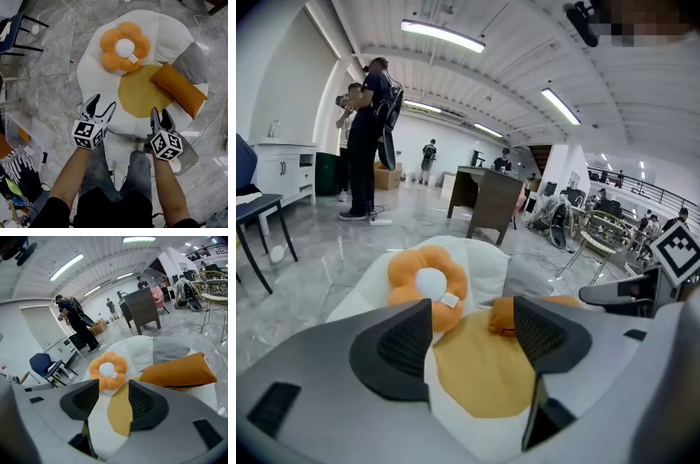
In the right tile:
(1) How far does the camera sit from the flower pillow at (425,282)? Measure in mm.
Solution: 415 millimeters
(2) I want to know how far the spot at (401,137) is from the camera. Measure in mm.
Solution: 4016 millimeters
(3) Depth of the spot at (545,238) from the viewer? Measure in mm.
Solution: 2359 millimeters
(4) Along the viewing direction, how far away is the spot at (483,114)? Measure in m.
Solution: 3.633 meters
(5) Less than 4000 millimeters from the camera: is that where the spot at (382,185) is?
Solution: Yes
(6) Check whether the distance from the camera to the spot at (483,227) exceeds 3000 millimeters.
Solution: No
